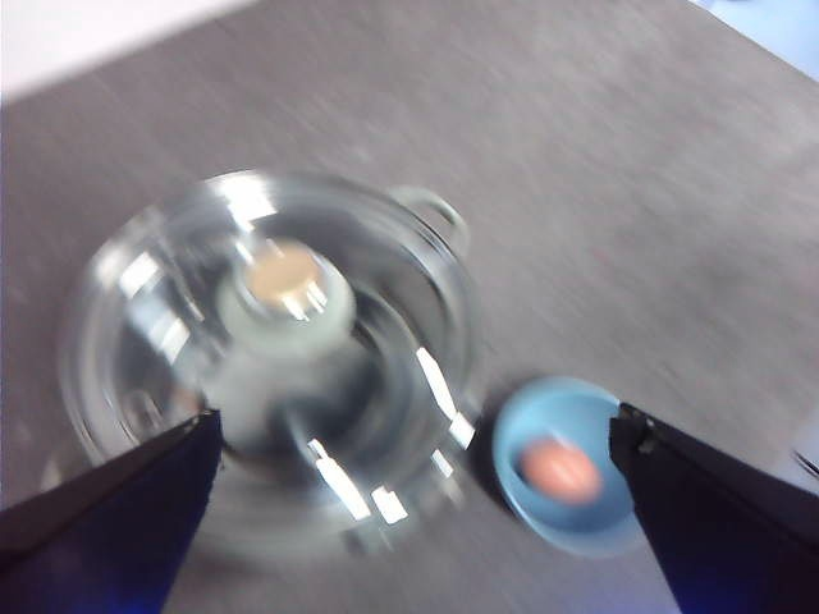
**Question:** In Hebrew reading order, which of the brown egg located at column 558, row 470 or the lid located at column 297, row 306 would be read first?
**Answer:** the brown egg

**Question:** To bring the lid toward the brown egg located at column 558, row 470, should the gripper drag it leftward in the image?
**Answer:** no

